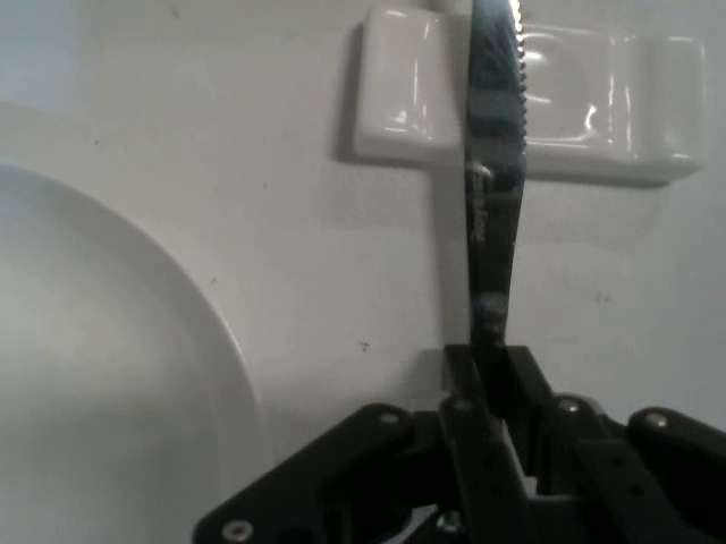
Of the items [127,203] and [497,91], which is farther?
[127,203]

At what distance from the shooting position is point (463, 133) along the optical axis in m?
0.195

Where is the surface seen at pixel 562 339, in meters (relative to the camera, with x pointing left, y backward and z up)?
(-0.060, -0.208, -0.021)

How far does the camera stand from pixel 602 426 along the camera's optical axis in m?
0.129

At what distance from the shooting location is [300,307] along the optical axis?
0.205 meters

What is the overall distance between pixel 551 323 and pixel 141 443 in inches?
4.91

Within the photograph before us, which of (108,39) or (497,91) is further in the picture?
(108,39)

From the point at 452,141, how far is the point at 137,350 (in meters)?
0.107

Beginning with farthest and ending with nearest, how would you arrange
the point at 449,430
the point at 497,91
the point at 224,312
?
the point at 224,312 > the point at 497,91 > the point at 449,430

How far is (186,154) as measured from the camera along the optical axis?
20.6 centimetres

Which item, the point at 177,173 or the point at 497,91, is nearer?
the point at 497,91

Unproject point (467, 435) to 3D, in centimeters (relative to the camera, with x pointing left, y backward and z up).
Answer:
(-1.8, -12.1, -2.9)

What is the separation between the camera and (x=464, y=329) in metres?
0.207

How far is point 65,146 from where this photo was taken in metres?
0.204

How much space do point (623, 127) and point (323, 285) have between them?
0.098 m

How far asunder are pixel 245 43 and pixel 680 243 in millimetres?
146

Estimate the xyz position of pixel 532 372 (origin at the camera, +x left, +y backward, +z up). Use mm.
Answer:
(-39, -159, -23)

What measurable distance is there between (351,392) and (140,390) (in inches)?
2.37

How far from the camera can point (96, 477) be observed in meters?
0.195

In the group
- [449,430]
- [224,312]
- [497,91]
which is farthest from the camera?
[224,312]

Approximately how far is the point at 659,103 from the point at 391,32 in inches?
3.13

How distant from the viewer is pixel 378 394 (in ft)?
0.671

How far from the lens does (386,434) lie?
0.130 metres
